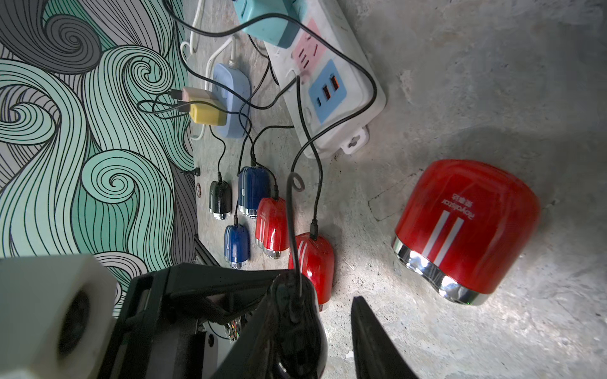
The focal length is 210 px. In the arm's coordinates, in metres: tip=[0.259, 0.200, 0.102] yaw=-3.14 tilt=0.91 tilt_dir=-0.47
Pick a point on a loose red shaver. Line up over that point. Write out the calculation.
Loose red shaver: pixel (466, 230)
Going straight down, the gripper lands at: (410, 252)
Offset right in the picture ≈ 0.040 m
Offset up in the picture ≈ 0.030 m
Picture right, in the arm's axes = (cos(yaw), sin(yaw)) = (cos(-3.14), sin(-3.14)) = (-1.000, -0.002)
Picture up, in the arm's axes = (-sin(yaw), cos(yaw)) = (0.002, -1.000)
Move = offset right × picture right + offset up × picture up = 0.040 × (-1.000, -0.002) + 0.030 × (0.002, -1.000) = (-0.040, -0.030) m
Goal = tip + move = (0.259, 0.200) + (-0.040, -0.030) = (0.219, 0.170) m
Distance to move = √((-0.040)² + (-0.030)²) = 0.050 m
Lined up to begin with (within 0.02 m)? 0.050 ≥ 0.02, so no
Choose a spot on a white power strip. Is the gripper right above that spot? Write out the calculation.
White power strip: pixel (328, 99)
Going straight down, the gripper lands at: (410, 252)
Offset right in the picture ≈ -0.055 m
Offset up in the picture ≈ 0.108 m
Picture right, in the arm's axes = (cos(yaw), sin(yaw)) = (cos(-3.14), sin(-3.14)) = (-1.000, -0.002)
Picture up, in the arm's axes = (-sin(yaw), cos(yaw)) = (0.002, -1.000)
Move = offset right × picture right + offset up × picture up = -0.055 × (-1.000, -0.002) + 0.108 × (0.002, -1.000) = (0.055, -0.108) m
Goal = tip + move = (0.259, 0.200) + (0.055, -0.108) = (0.314, 0.092) m
Distance to move = √(0.055² + (-0.108)²) = 0.121 m
Lined up (within 0.02 m)? 0.121 ≥ 0.02, so no
